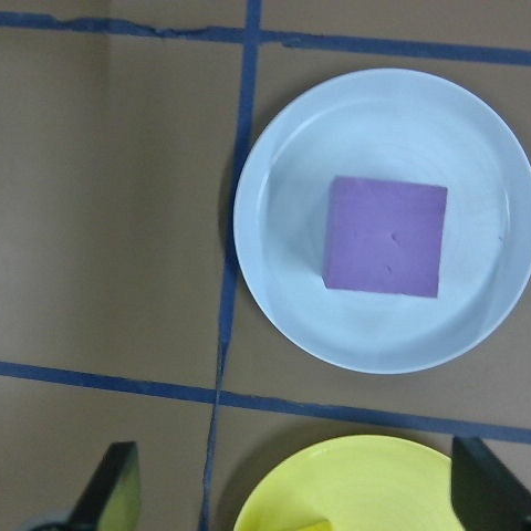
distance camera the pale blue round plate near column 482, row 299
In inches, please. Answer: It's 13.0 in away.
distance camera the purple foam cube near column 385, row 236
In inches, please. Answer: It's 10.7 in away.
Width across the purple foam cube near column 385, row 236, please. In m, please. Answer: Approximately 0.061 m.
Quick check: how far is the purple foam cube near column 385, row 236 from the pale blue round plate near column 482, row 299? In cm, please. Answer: Looks like 10.5 cm.
